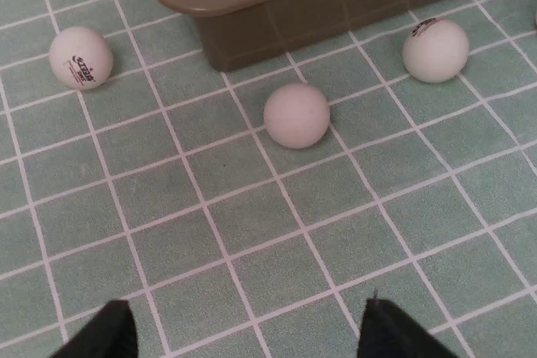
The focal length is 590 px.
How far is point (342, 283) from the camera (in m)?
0.325
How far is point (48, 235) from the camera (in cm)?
34.7
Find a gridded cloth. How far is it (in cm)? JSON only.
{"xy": [22, 200], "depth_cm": 35.9}
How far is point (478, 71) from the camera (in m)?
0.395
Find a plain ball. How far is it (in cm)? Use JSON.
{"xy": [296, 113], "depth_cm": 34.6}
